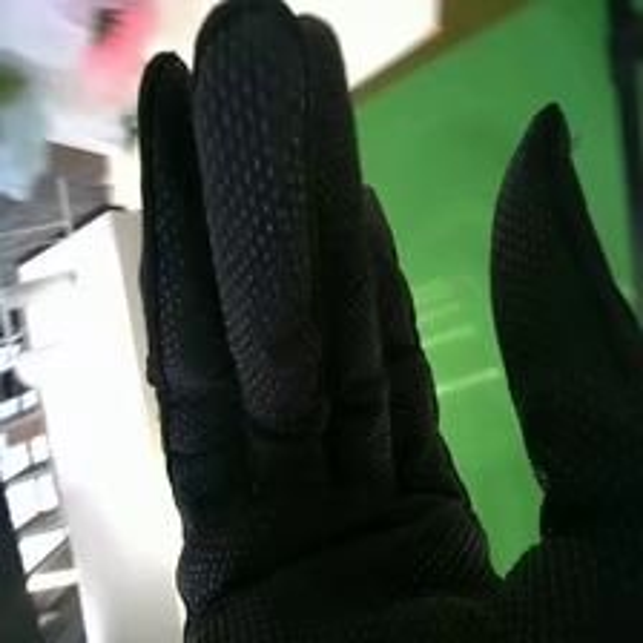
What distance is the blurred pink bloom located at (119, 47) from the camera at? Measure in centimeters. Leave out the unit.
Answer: 16.5
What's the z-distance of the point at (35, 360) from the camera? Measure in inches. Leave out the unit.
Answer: 99.1
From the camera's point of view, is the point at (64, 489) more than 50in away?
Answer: yes
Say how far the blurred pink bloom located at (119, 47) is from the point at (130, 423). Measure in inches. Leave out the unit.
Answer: 122.5
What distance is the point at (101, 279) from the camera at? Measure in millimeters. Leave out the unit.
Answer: 2744
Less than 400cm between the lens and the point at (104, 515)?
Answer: yes
